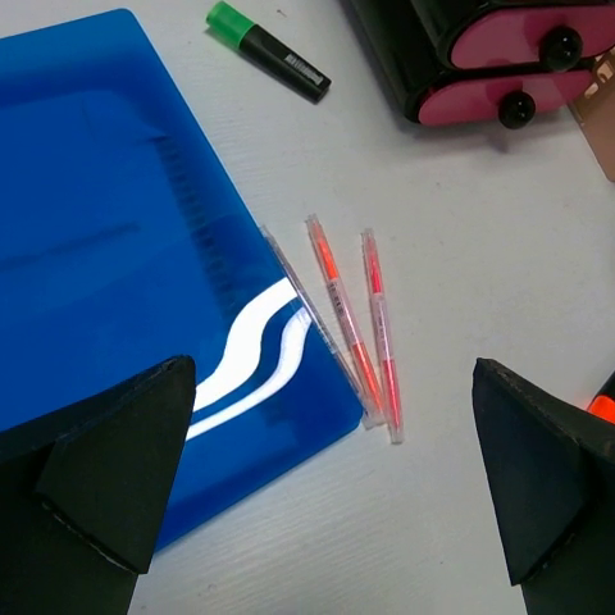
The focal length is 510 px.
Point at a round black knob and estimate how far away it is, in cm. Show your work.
Pixel: (561, 45)
Edge pixels: (540, 49), (582, 49)
Span in pixels = 582 − 540 = 42 px
Real span ≈ 3.0 cm
Depth = focal length × real span ÷ span in pixels = 510 × 3.0 ÷ 42 = 36.4 cm
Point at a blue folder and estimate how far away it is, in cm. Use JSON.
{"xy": [109, 253], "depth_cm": 29.5}
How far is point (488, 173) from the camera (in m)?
0.43
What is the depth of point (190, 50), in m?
0.38
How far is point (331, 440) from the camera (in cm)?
31.1
